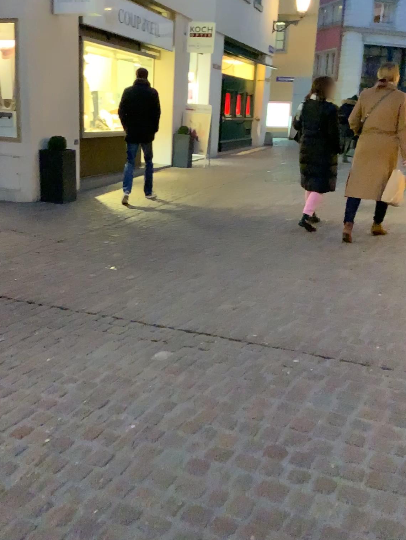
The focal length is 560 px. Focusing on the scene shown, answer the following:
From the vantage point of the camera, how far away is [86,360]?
2.93 metres

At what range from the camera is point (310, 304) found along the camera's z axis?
372cm

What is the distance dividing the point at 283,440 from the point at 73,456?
2.63 ft

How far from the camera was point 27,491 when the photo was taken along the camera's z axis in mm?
1947

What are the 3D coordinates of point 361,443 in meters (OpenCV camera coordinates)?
(0.60, 0.66, 2.20)

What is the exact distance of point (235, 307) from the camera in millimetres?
3688

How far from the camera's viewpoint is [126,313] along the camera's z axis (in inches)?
142

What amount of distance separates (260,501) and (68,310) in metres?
2.12

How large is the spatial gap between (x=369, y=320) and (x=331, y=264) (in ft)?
4.09

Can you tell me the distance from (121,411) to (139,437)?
226 millimetres

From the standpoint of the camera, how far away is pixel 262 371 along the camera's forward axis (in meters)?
2.80

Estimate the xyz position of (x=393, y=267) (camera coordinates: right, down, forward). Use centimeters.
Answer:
(148, -2, 444)

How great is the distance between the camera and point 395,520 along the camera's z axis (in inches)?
71.2

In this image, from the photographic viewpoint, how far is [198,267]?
459cm

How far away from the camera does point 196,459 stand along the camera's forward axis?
2112mm

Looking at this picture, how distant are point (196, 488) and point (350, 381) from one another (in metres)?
1.04

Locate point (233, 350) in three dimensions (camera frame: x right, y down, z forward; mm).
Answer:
(161, 429, 3053)
